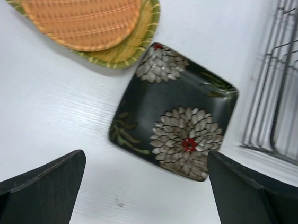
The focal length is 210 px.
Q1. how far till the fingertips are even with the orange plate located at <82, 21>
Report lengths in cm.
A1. 25.4

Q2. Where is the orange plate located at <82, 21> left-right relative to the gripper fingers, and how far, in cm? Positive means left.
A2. 10.8

